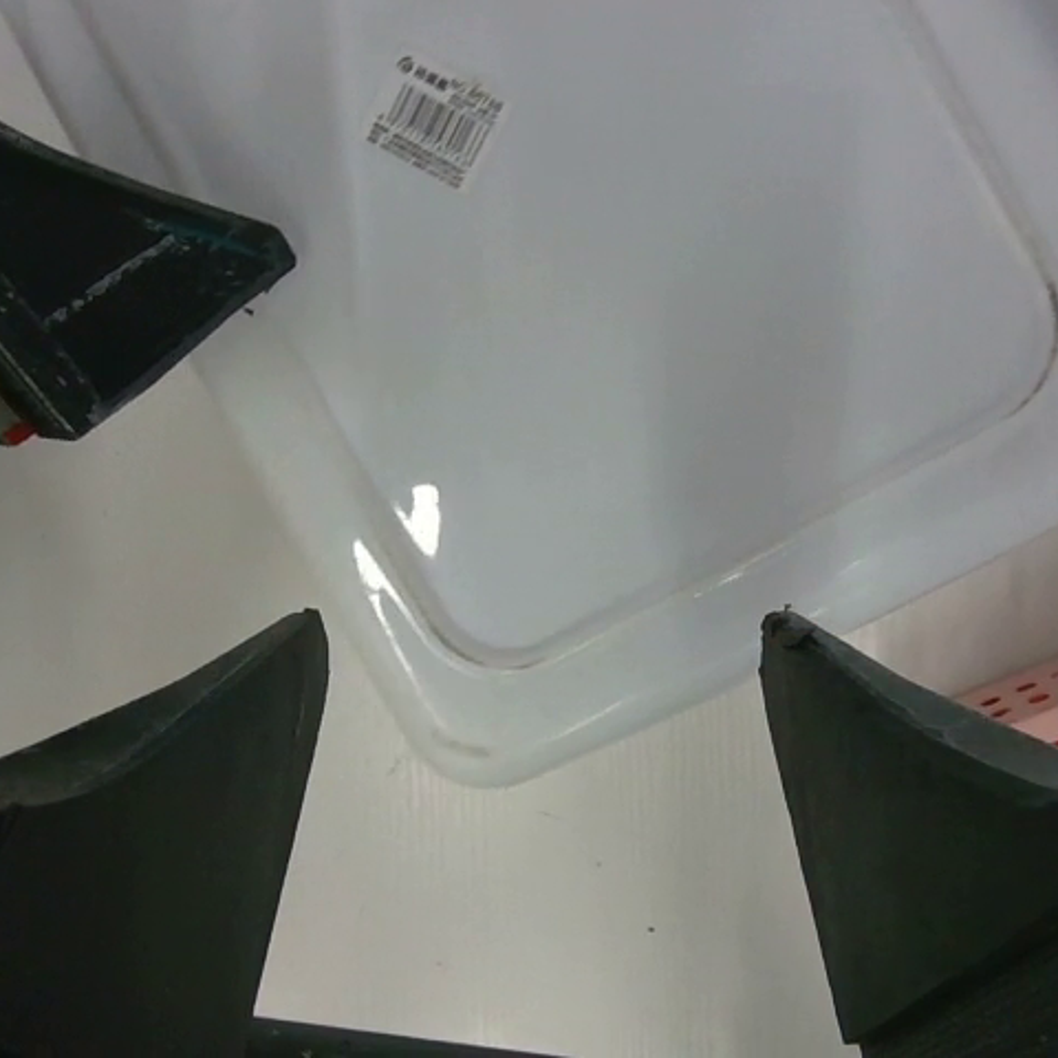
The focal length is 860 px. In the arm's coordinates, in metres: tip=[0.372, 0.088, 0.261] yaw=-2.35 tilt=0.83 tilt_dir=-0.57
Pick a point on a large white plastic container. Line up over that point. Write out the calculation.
Large white plastic container: at (790, 303)
Spot straight below the gripper: (623, 559)
Error right in the image ≈ 0.045 m
Error up in the image ≈ 0.073 m
Image right, in the arm's axes = (cos(yaw), sin(yaw)) = (cos(-2.35), sin(-2.35)) = (-0.703, -0.711)
Image up, in the arm's axes = (-sin(yaw), cos(yaw)) = (0.711, -0.703)
Move = error right · image right + error up · image up = 0.045 · (-0.703, -0.711) + 0.073 · (0.711, -0.703) = (0.020, -0.083) m
Target = tip + move = (0.372, 0.088) + (0.020, -0.083) = (0.392, 0.005) m
Distance to move = √(0.020² + (-0.083)²) = 0.085 m
Already lined up (within 0.02 m)? 0.085 ≥ 0.02, so no
